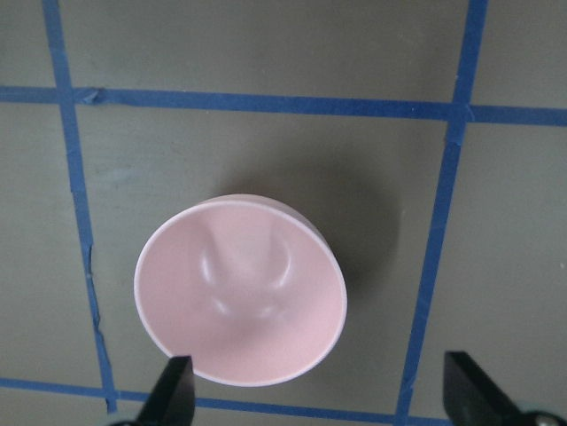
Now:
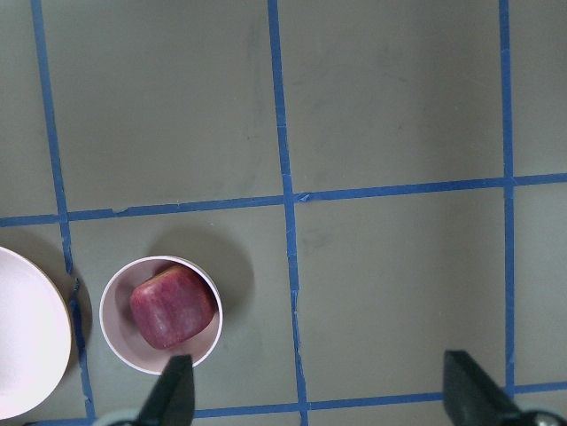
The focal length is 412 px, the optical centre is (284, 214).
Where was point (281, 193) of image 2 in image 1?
[51, 83]
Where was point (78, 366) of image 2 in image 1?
out of view
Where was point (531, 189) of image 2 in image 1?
[498, 131]
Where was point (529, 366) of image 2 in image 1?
[435, 396]
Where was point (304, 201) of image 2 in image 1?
[90, 102]
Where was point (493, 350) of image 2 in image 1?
[385, 368]
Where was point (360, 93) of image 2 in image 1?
out of view
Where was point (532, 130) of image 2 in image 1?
[528, 12]
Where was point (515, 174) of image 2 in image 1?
[474, 100]
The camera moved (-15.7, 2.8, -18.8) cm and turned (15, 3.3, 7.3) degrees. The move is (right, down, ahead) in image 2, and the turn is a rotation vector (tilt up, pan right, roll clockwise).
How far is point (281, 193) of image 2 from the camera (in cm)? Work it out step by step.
Match in image 1: (51, 83)
Lens distortion: small
With the camera's turn undone = (51, 83) rotated by (-15, -3.3, -7.3) degrees = (20, 224)
Parallax in x = 20 − 281 = -261 px
Pixels from centre = 20 − 284 = -264 px
Depth = (focal length × move right − pixels from centre × move ahead) ÷ parallax = (412 × (-15.7) − (-264) × (-18.8)) ÷ (-261) = (-6468.4 − 4963.2) ÷ (-261) = -11431.6 ÷ (-261) = 43.8 cm
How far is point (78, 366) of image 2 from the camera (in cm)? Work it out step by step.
Match in image 1: out of view, so can't triangulate
Depth ≈ 45.9 cm
